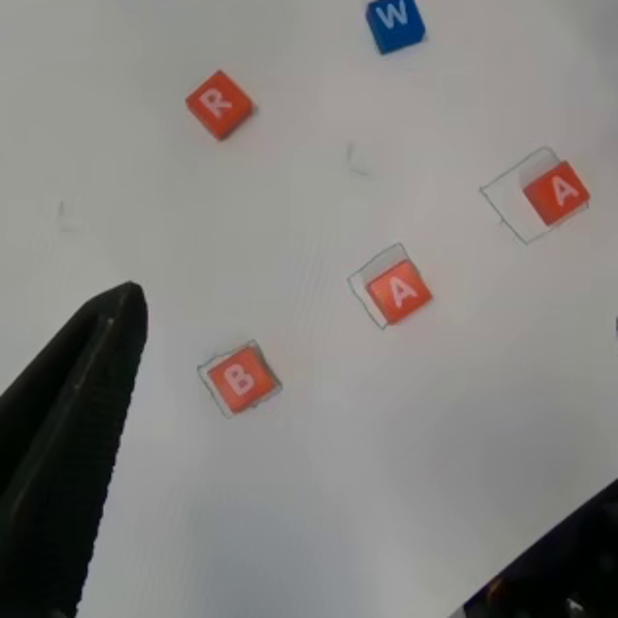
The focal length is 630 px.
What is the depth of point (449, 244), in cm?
41.1
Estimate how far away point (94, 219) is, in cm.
39.3
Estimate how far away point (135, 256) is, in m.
0.393
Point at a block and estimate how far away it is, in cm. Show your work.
Position in the image: (394, 20)
Edges: (373, 30), (419, 13)
Size in pixels = √((419 − 373)² + (30 − 13)²) = 49 px
Real size ≈ 3.2 cm
Depth = focal length × real size / size in pixels = 630 × 3.2 / 49 = 41.1 cm
